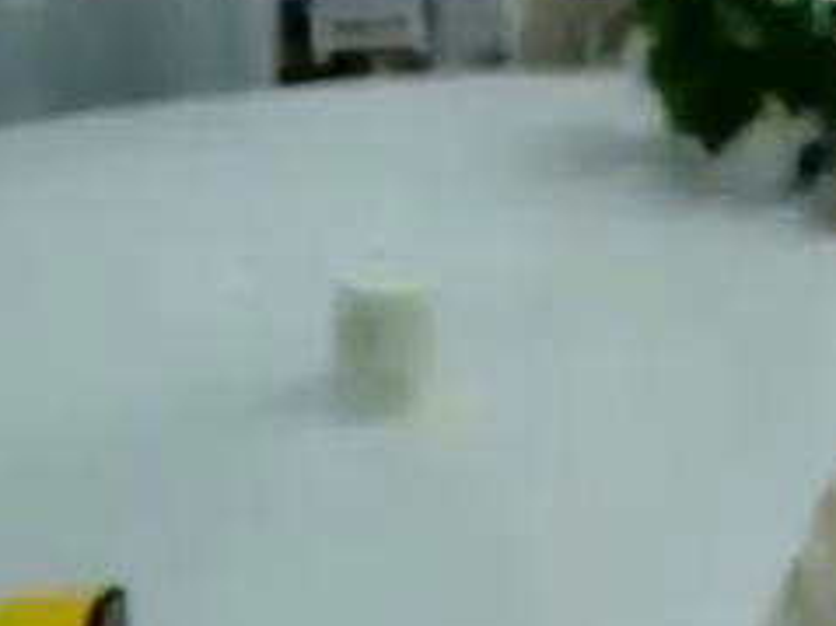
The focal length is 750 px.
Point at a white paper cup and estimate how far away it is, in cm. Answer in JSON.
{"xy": [383, 316], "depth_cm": 41.4}
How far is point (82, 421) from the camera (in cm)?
39.1
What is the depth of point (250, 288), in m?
0.56
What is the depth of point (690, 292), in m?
0.63
